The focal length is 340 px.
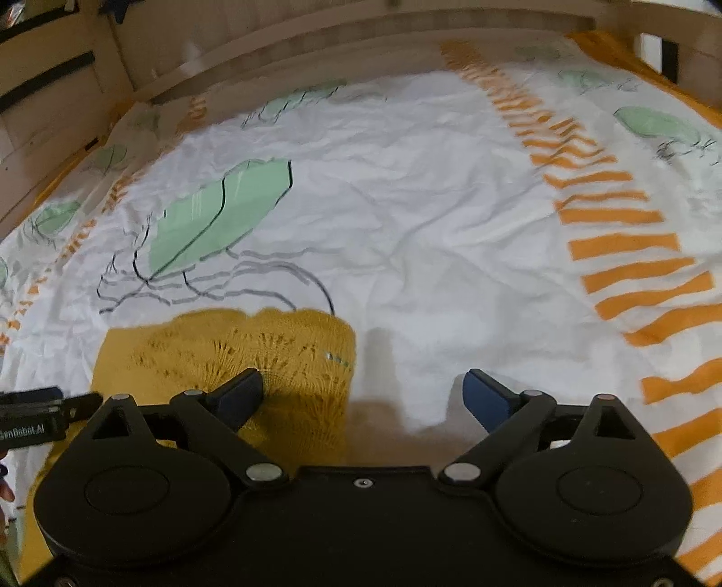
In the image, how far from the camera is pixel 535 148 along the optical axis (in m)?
0.295

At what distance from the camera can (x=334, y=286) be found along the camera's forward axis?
8.40 inches

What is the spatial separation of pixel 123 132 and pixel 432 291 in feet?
3.775

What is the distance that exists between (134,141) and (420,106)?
2.905 ft

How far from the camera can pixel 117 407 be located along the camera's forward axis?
70mm

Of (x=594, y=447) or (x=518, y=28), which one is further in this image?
(x=518, y=28)

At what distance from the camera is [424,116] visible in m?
0.416

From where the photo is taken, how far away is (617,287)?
16.3 cm

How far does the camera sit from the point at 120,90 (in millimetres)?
920

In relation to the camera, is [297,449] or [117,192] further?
[117,192]

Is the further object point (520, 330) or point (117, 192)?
point (117, 192)

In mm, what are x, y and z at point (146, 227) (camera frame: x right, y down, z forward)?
(-329, -103, 420)

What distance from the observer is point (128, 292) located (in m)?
0.300

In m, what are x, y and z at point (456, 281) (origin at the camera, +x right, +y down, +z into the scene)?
(0.054, -0.009, 0.197)

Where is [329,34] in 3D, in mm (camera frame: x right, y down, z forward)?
(-121, -856, 854)

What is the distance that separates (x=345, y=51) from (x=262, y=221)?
866 mm

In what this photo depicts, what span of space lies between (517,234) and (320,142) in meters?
0.322

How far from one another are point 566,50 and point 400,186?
816mm

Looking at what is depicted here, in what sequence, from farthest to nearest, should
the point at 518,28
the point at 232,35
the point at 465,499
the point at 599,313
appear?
the point at 232,35
the point at 518,28
the point at 599,313
the point at 465,499

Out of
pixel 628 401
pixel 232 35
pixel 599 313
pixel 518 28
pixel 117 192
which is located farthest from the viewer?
pixel 232 35

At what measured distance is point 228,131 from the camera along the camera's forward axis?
68.1cm

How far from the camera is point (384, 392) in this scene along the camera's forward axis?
0.157 metres

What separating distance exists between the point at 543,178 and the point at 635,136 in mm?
203
